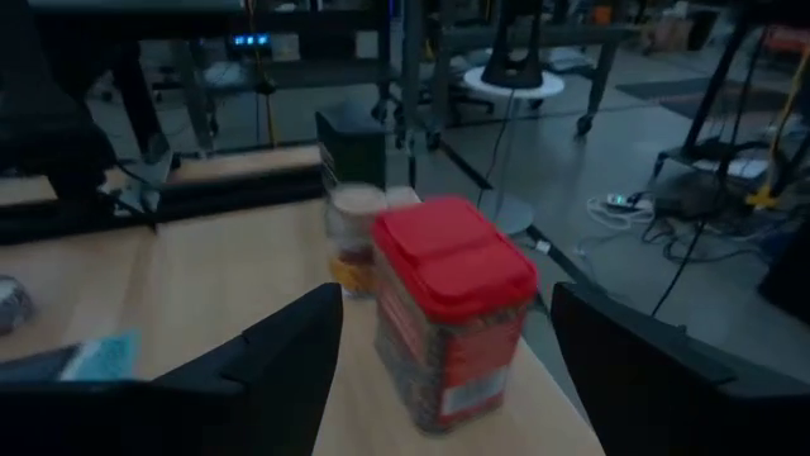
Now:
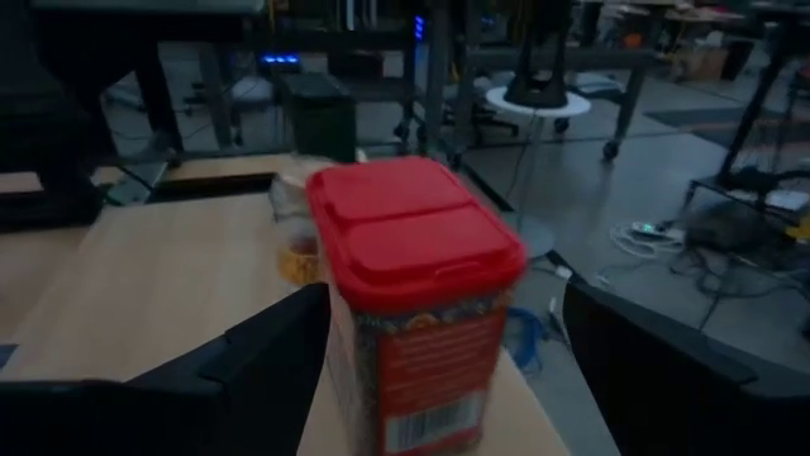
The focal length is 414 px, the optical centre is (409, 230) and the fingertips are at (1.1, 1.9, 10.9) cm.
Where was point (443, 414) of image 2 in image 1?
[482, 384]
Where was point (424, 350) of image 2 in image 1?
[475, 344]
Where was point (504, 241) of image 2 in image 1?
[524, 267]
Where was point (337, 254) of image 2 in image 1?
[415, 284]
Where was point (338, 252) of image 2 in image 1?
[416, 282]
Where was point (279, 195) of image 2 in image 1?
[333, 218]
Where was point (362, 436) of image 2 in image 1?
[426, 403]
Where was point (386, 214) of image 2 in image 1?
[440, 250]
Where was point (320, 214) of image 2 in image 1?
[389, 250]
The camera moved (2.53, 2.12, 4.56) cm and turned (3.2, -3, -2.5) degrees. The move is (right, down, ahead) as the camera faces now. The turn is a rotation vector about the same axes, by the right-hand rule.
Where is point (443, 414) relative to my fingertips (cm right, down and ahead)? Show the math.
Same point in image 1: (482, 384)
Lens distortion: small
Without the rotation = (482, 384) rotated by (-3.2, 3, 2.5) degrees = (499, 416)
Disparity in x = 499 - 443 = 56 px
Pixels from centre = 499 - 409 = 90 px
Depth = (focal length * move right - pixels from centre * move ahead) / disparity = (414 * 2.53 - 90 * 4.56) / 56 = (1047.42 - 410.4) / 56 = 637.02 / 56 = 11.4 cm
Right of the camera = (x - centre x) * depth / focal length = (443 - 409) * 11.4 / 414 = 0.9 cm
Down from the camera = (y - centre y) * depth / focal length = (414 - 230) * 11.4 / 414 = 5.1 cm
From the fingertips = (right, down, depth) - fingertips = (0.9, 5.1, 11.4) - (1.1, 1.9, 10.9) = (-0.2, 3.2, 0.5) cm
Would closing now pinch that exact spot? no
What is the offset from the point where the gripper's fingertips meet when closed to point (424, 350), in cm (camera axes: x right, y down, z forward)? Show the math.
Same point in image 1: (475, 344)
Lens distortion: small
Without the rotation = (475, 344) rotated by (-3.2, 3, 2.5) degrees = (493, 374)
Disparity in x = 493 - 424 = 69 px
Pixels from centre = 493 - 409 = 84 px
Depth = (focal length * move right - pixels from centre * move ahead) / disparity = (414 * 2.53 - 84 * 4.56) / 69 = (1047.42 - 383.04) / 69 = 664.38 / 69 = 9.6 cm
Right of the camera = (x - centre x) * depth / focal length = (424 - 409) * 9.6 / 414 = 0.3 cm
Down from the camera = (y - centre y) * depth / focal length = (350 - 230) * 9.6 / 414 = 2.8 cm
From the fingertips = (right, down, depth) - fingertips = (0.3, 2.8, 9.6) - (1.1, 1.9, 10.9) = (-0.8, 0.9, -1.3) cm
Would closing now pinch that exact spot? yes
